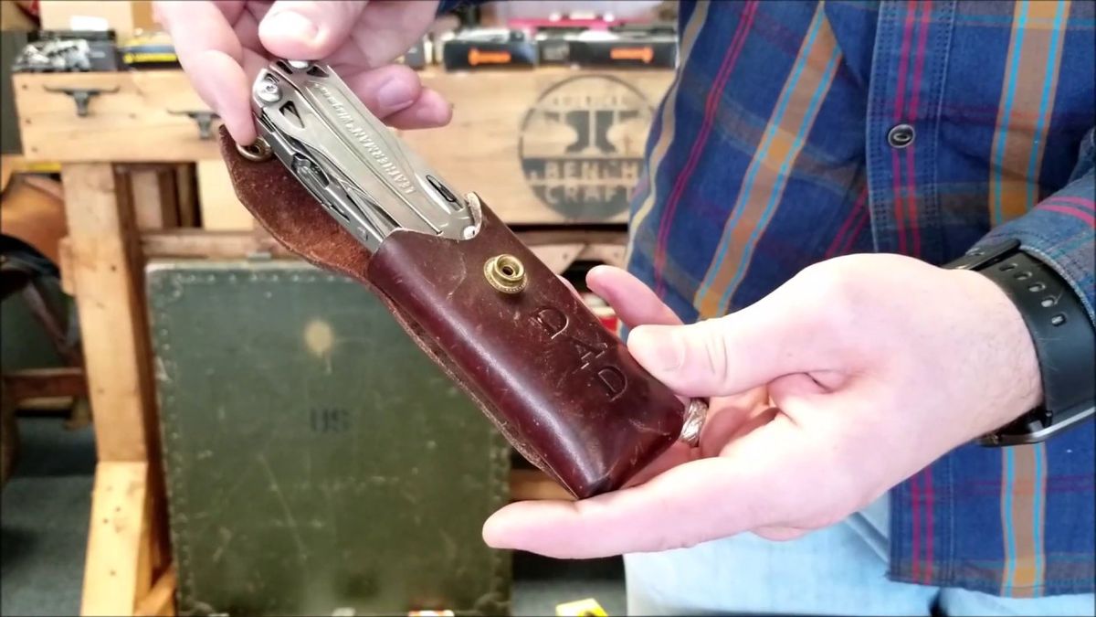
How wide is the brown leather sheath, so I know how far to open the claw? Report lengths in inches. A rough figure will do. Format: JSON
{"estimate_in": 2}
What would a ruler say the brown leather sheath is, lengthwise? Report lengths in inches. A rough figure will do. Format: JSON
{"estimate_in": 6}
